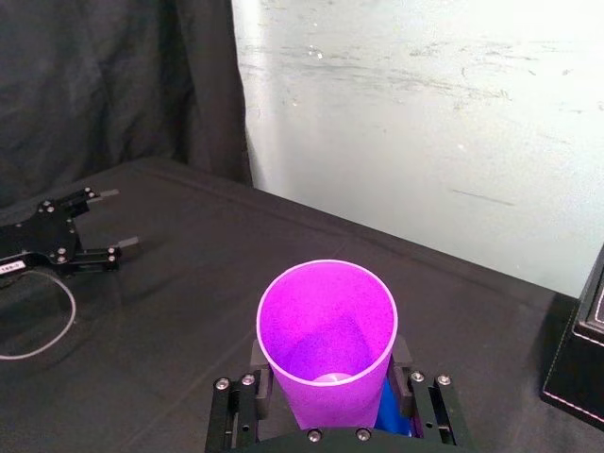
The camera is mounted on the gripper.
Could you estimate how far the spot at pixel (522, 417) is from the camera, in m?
roughly 0.304m
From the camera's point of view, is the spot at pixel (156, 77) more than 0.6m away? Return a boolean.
true
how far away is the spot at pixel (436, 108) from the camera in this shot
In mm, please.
roughly 668mm
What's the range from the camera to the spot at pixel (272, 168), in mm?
roughly 1050mm
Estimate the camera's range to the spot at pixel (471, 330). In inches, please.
roughly 15.0in
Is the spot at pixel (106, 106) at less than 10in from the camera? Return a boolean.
false
